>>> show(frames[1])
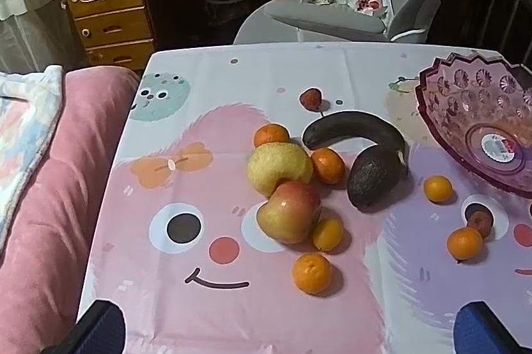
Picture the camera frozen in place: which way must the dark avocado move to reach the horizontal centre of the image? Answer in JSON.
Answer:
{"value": "left"}
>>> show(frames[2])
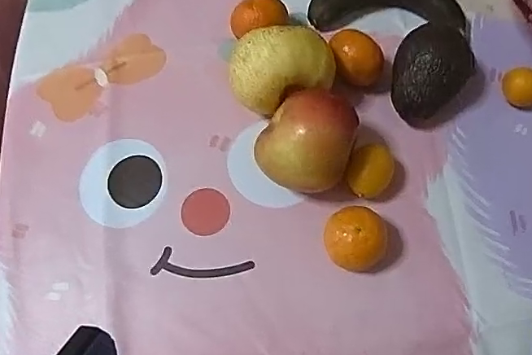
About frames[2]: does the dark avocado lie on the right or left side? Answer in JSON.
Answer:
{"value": "right"}
